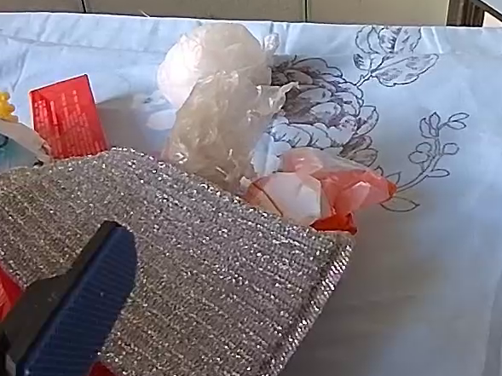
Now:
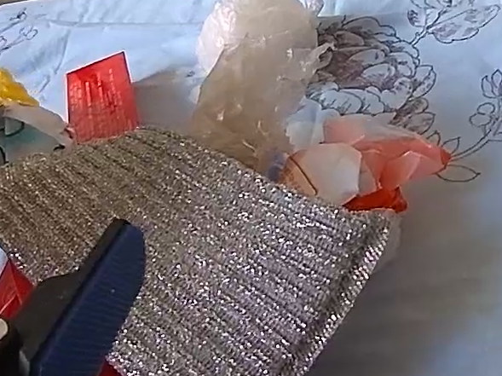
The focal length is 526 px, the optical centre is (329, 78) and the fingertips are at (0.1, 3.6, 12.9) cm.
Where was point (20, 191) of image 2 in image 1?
[10, 202]
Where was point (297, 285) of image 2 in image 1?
[273, 293]
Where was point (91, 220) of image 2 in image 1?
[79, 232]
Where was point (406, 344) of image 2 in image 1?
[358, 351]
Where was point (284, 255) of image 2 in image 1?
[262, 268]
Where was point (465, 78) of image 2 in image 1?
[405, 119]
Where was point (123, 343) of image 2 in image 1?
[116, 344]
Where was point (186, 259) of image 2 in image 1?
[171, 270]
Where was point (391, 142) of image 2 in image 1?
[345, 174]
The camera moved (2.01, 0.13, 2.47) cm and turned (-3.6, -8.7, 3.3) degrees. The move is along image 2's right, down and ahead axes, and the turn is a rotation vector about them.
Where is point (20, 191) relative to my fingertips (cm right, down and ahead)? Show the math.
Match in image 1: (10, 202)
Lens distortion: large, but it mostly cancels out here
Without the rotation = (10, 202) rotated by (3.6, 8.7, -3.3) degrees = (120, 174)
Disparity in x = 120 - 20 = 100 px
Pixels from centre = 120 - 329 = -209 px
Depth = (focal length · move right - pixels from centre · move ahead) / disparity = (526 · 2.01 - (-209) · 2.47) / 100 = (1057.26 - (-516.23)) / 100 = 1573.49 / 100 = 15.7 cm
Right of the camera ≈ -10.7 cm
Down from the camera ≈ 3.9 cm
Offset = (right, down, depth) - fingertips = (-10.7, 3.9, 15.7) - (0.1, 3.6, 12.9) = (-10.8, 0.3, 2.8) cm
Between the fingers? no
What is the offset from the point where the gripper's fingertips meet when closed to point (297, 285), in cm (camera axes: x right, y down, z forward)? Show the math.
Match in image 1: (273, 293)
Lens distortion: large, but it mostly cancels out here
Without the rotation = (273, 293) rotated by (3.6, 8.7, -3.3) degrees = (365, 255)
Disparity in x = 365 - 297 = 68 px
Pixels from centre = 365 - 329 = 36 px
Depth = (focal length · move right - pixels from centre · move ahead) / disparity = (526 · 2.01 - 36 · 2.47) / 68 = (1057.26 - 88.92) / 68 = 968.34 / 68 = 14.2 cm
Right of the camera ≈ -0.9 cm
Down from the camera ≈ 5.9 cm
Offset = (right, down, depth) - fingertips = (-0.9, 5.9, 14.2) - (0.1, 3.6, 12.9) = (-1.0, 2.3, 1.3) cm
Between the fingers? no
